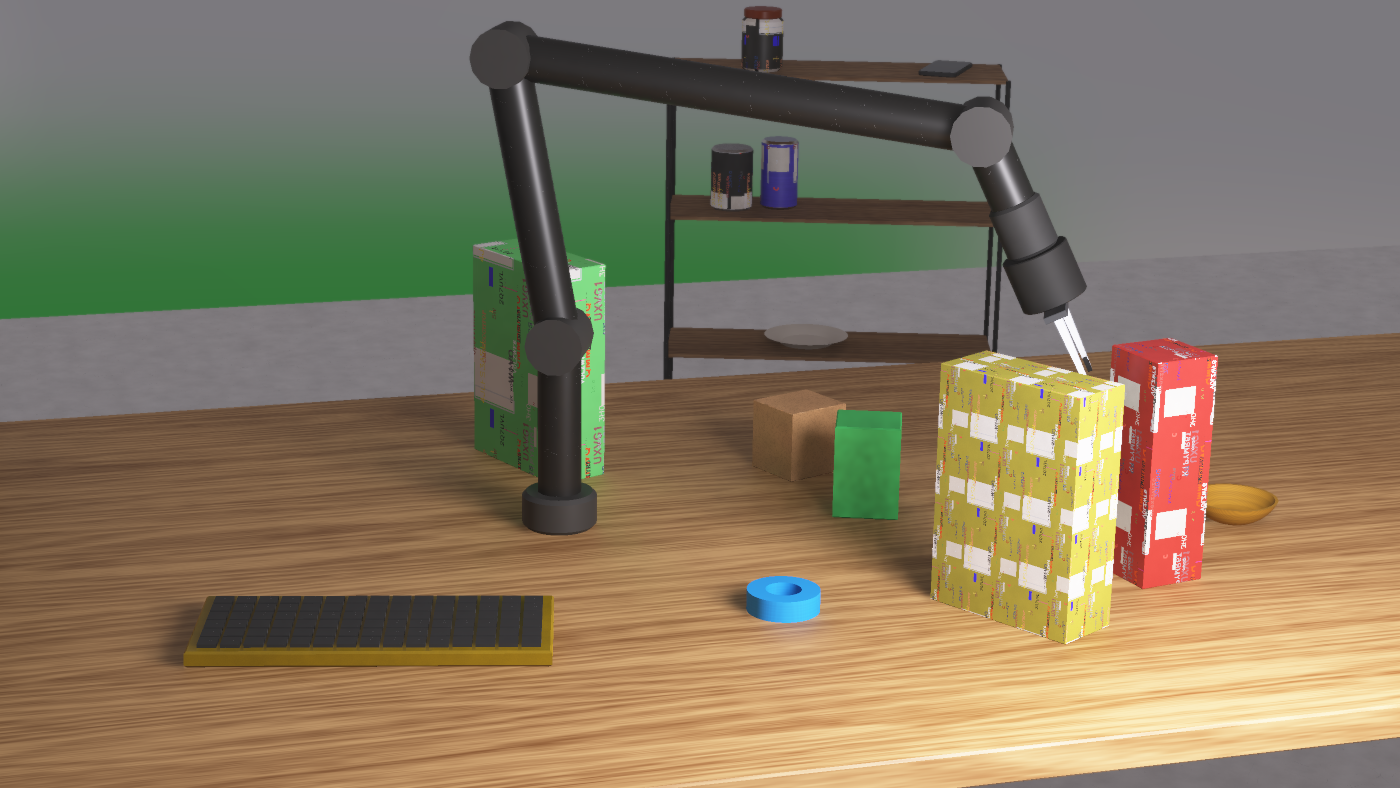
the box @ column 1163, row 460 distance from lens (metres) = 2.2
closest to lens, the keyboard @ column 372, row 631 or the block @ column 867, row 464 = keyboard
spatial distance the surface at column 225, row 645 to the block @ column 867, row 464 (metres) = 0.7
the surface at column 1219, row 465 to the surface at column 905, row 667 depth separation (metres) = 0.5
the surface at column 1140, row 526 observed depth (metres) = 2.2
